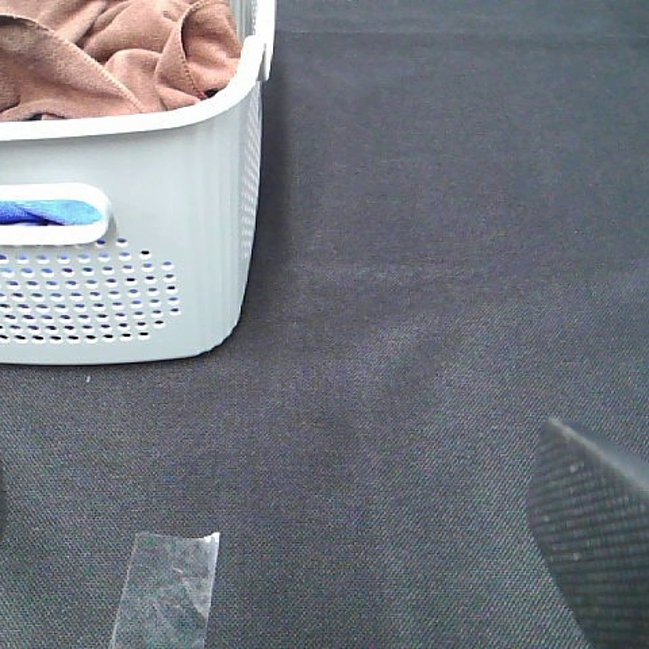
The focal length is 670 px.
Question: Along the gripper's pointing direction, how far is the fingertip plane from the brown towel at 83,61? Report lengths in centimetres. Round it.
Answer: 35 centimetres

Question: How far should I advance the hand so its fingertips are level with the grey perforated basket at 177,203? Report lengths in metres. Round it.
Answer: 0.21 metres

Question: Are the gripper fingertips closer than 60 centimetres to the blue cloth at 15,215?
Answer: Yes

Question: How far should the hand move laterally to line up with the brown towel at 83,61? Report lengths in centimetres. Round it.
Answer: 11 centimetres to the left

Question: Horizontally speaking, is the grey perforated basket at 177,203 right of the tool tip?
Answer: No

